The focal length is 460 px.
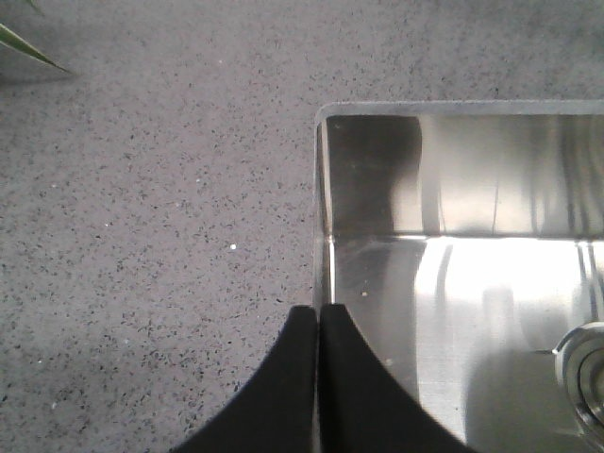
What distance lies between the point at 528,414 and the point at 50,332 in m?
0.431

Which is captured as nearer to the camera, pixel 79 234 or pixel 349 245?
pixel 79 234

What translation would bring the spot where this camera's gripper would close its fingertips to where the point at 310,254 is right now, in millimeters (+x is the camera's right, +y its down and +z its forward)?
(12, 1, 188)

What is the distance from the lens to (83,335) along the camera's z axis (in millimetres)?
282

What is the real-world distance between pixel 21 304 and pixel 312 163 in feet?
0.702

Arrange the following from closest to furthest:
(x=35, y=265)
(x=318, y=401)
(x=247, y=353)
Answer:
(x=318, y=401)
(x=247, y=353)
(x=35, y=265)

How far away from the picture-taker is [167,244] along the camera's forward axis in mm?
314

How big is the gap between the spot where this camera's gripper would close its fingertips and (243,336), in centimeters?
16.8

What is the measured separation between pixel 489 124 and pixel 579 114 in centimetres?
7.0

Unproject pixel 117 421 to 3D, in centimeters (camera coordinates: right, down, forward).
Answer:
(-9.4, 11.6, 25.5)

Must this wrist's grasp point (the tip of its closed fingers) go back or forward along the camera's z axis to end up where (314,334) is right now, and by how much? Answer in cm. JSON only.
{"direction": "back", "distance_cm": 2.4}

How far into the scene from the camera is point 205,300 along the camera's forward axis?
0.292 m

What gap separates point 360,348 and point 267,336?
195 millimetres

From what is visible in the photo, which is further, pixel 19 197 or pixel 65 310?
pixel 19 197

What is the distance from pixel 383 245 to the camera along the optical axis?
53.2 centimetres

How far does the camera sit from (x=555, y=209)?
48.5 cm

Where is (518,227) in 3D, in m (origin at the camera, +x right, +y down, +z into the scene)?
(0.249, 0.023, 0.515)

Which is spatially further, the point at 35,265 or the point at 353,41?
the point at 353,41

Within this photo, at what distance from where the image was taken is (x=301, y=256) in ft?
1.008

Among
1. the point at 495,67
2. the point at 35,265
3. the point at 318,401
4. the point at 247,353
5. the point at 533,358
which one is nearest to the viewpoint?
the point at 318,401

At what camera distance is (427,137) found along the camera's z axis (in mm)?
405

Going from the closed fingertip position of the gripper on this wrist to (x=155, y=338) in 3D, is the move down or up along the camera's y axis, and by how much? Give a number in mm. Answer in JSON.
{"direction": "down", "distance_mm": 48}

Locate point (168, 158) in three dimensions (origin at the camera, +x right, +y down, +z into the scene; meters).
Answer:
(-0.094, -0.037, 0.356)

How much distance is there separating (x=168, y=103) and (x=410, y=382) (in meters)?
0.351

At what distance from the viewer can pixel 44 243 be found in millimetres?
318

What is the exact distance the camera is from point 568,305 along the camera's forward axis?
50.8cm

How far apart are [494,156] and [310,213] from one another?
200 mm
